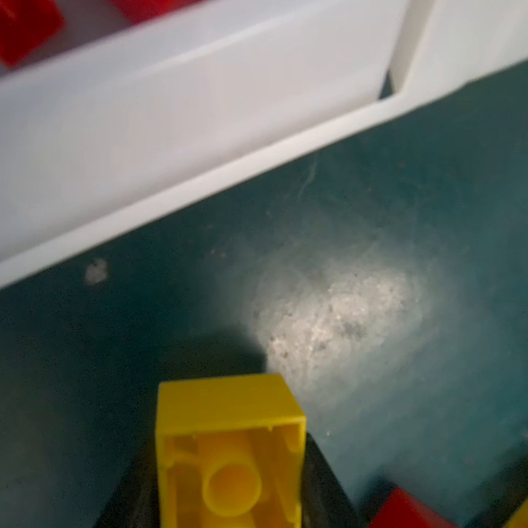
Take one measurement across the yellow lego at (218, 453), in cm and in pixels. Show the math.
Real size ≈ 3.2 cm
Edge pixels: (156, 453), (303, 453)
Size in pixels = 303 − 156 = 147 px
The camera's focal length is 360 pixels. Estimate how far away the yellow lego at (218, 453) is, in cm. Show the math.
Distance from the camera = focal length × real size / size in pixels = 360 × 3.2 / 147 = 7.8 cm
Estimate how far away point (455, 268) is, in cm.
10.7
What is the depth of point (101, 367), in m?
0.094
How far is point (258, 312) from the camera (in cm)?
9.9
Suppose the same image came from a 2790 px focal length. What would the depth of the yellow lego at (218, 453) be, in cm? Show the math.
Distance from the camera = focal length × real size / size in pixels = 2790 × 3.2 / 147 = 60.7 cm
